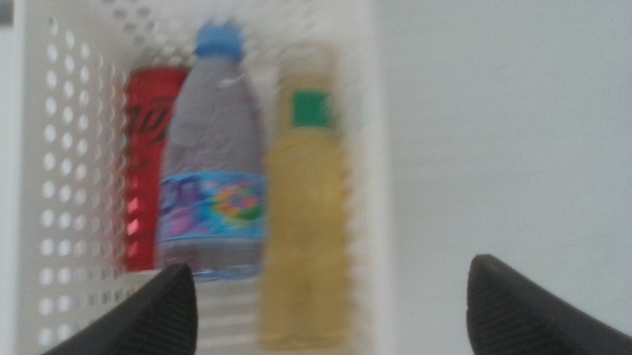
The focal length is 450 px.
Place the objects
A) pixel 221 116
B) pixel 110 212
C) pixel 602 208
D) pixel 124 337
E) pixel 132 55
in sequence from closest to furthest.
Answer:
pixel 124 337
pixel 221 116
pixel 110 212
pixel 132 55
pixel 602 208

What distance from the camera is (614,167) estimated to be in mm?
366

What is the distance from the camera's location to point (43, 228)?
0.242m

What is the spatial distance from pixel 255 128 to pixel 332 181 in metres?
0.063

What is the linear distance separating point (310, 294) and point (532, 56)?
0.912 feet

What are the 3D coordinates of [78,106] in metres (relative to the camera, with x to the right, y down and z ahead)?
(-0.144, -0.043, 0.277)

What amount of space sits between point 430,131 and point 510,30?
11.5 cm

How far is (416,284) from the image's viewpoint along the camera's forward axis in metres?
0.352

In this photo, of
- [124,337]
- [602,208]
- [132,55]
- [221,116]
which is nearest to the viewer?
[124,337]

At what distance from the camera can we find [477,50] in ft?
1.265

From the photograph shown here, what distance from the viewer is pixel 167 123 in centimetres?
32.2

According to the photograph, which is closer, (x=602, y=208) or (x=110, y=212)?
(x=110, y=212)

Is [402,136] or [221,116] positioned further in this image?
[402,136]

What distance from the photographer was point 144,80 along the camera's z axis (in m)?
0.333

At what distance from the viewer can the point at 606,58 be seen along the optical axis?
1.254 feet

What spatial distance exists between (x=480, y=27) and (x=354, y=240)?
0.727ft

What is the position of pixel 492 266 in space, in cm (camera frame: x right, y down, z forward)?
(4.2, 2.1, 10.6)

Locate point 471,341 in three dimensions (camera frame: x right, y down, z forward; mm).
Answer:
(40, 42, 116)

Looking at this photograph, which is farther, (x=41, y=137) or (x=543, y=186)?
(x=543, y=186)

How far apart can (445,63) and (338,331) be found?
0.785 feet

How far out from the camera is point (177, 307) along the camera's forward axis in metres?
0.103

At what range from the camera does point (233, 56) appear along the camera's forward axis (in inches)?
11.90

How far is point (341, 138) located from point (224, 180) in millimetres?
99
